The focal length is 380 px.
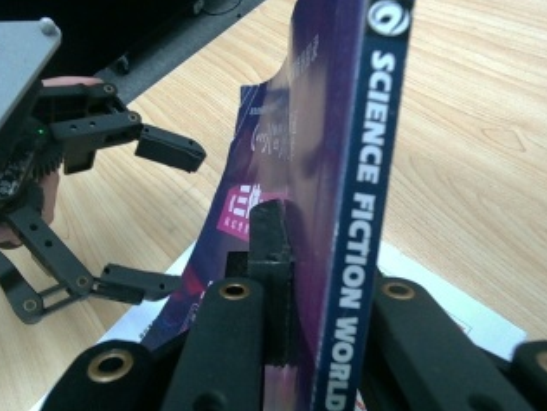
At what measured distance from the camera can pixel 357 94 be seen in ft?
0.163

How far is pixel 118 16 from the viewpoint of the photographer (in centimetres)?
131.9

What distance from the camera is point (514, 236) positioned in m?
0.236

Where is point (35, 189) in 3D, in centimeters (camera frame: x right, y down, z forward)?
(-11.6, -0.8, 17.8)

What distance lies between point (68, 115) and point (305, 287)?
194mm

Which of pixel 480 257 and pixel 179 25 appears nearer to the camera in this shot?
pixel 480 257

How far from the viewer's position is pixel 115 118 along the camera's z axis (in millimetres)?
207

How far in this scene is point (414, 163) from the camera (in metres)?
0.278

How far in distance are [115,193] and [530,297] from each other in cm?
31.2

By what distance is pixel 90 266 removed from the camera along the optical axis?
292mm

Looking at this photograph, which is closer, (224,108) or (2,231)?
(2,231)

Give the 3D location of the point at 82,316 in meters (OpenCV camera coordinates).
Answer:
(-0.140, 0.081, 0.269)

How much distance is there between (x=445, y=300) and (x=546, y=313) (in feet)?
0.184

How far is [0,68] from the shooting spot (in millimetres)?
139

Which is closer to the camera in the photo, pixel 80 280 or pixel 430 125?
pixel 80 280

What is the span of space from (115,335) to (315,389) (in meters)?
0.220

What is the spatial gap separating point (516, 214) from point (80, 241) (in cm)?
32.3

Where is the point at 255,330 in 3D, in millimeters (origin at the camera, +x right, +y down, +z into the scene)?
(-3, 20, 61)

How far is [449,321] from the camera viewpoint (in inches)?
2.50

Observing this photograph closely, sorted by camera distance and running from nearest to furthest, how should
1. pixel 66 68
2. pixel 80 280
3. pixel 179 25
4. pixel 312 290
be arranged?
pixel 312 290, pixel 80 280, pixel 66 68, pixel 179 25

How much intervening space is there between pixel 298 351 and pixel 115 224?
0.275m

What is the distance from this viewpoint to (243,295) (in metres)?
0.071

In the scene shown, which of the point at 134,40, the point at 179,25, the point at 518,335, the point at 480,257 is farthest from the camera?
the point at 179,25
